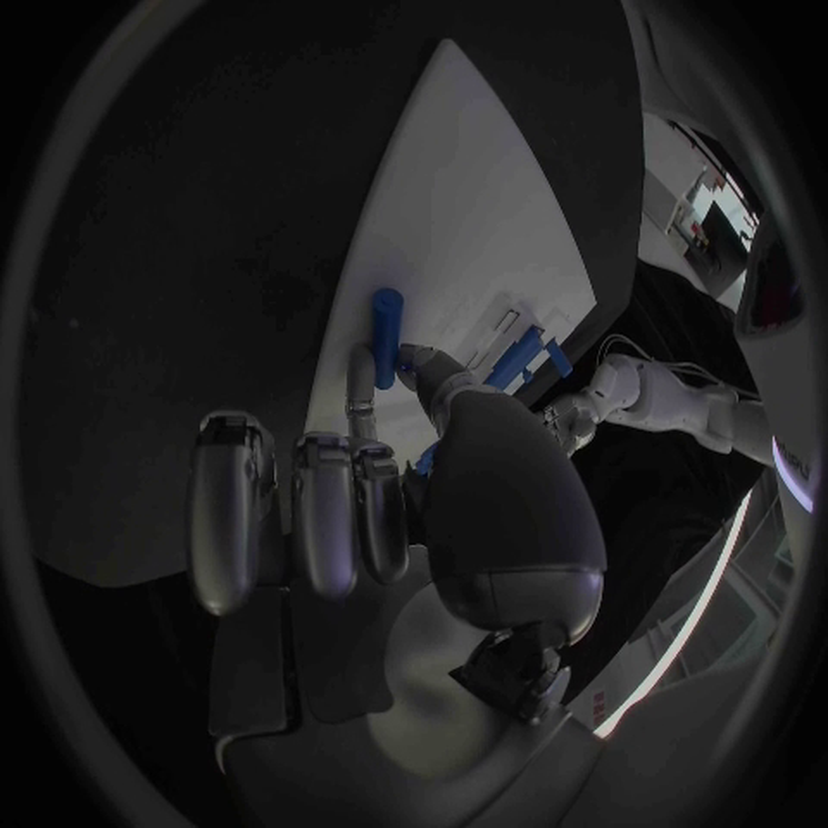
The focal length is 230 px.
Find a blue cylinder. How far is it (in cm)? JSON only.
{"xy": [387, 302], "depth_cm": 10.1}
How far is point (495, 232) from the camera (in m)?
0.106
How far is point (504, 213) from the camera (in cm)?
9.8
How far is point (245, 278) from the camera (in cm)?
7.0
